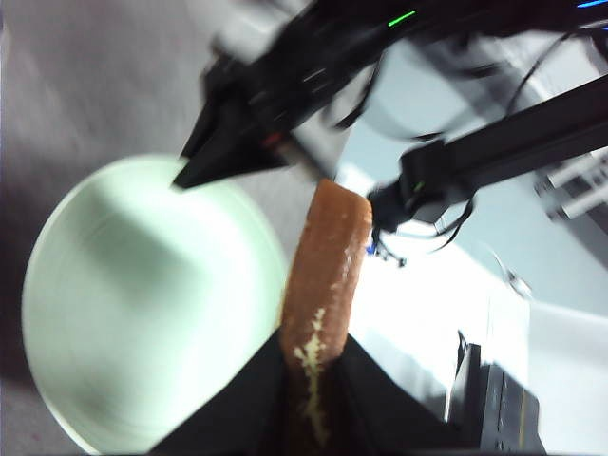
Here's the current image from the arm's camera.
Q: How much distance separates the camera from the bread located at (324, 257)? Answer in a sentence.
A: From where the picture was taken, the bread located at (324, 257) is about 0.093 m away.
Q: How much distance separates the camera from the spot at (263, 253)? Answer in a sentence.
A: From where the picture was taken, the spot at (263, 253) is about 0.318 m away.
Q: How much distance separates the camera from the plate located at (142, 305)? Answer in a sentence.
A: From where the picture was taken, the plate located at (142, 305) is about 0.304 m away.
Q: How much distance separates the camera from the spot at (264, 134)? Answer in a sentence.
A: From where the picture was taken, the spot at (264, 134) is about 0.270 m away.
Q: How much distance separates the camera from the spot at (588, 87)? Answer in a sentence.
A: From where the picture was taken, the spot at (588, 87) is about 0.397 m away.
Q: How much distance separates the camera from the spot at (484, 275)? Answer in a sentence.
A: From where the picture was taken, the spot at (484, 275) is about 0.719 m away.
